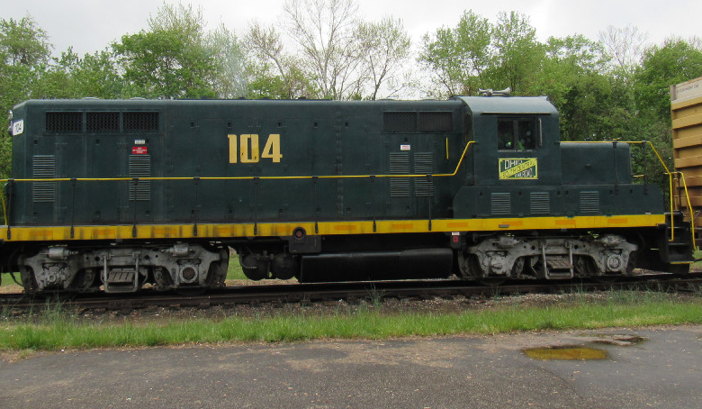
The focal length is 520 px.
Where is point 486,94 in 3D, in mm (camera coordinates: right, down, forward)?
(2644, -2173, 10309)

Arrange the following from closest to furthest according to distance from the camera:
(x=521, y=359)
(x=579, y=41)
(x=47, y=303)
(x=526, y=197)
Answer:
(x=521, y=359), (x=47, y=303), (x=526, y=197), (x=579, y=41)

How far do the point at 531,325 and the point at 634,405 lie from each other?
2571 mm

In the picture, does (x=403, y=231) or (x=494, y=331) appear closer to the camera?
(x=494, y=331)

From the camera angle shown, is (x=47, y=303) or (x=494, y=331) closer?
(x=494, y=331)

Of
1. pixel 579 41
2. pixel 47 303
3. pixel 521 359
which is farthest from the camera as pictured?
pixel 579 41

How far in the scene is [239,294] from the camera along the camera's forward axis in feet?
31.6

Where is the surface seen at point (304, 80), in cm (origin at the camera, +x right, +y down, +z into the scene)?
(-300, -796, 3300)

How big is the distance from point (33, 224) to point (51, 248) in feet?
2.25

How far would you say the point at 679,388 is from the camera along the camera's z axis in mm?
4723

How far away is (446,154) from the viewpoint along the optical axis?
10.0 meters

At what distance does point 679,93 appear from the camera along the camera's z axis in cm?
1190

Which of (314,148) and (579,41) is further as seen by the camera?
(579,41)

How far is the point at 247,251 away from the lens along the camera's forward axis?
9.38 metres

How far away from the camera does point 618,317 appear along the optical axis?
736cm

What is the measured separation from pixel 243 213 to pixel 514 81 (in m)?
23.6

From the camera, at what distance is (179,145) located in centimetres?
925

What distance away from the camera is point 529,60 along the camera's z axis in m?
29.4

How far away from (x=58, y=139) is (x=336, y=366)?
6786 mm

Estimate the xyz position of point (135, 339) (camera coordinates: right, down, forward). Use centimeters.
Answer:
(-262, 163, 626)

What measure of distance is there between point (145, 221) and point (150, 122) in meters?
1.77

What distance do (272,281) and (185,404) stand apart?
8.42 m

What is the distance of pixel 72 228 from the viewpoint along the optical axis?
27.4 feet
